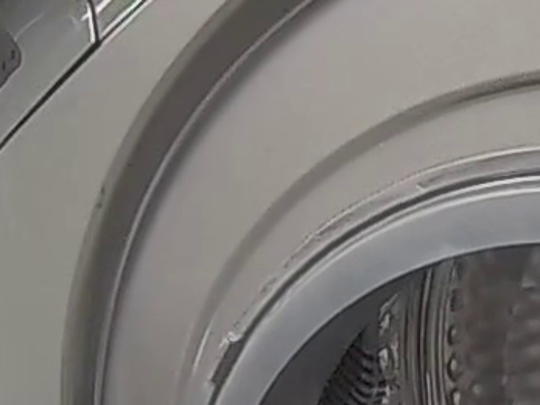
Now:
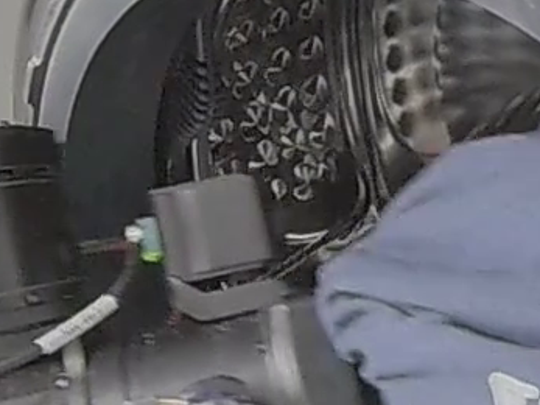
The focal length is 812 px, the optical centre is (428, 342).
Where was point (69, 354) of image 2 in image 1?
moved
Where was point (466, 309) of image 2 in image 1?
moved
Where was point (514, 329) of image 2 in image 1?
moved
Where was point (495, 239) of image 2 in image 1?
moved
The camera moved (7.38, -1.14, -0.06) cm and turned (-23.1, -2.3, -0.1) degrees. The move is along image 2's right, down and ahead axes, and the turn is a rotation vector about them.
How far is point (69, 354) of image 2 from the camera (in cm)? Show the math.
Same point in image 1: it moved, so can't triangulate
Estimated depth ≈ 21.3 cm
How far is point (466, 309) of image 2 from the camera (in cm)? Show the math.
Same point in image 1: it moved, so can't triangulate
Estimated depth ≈ 18.1 cm
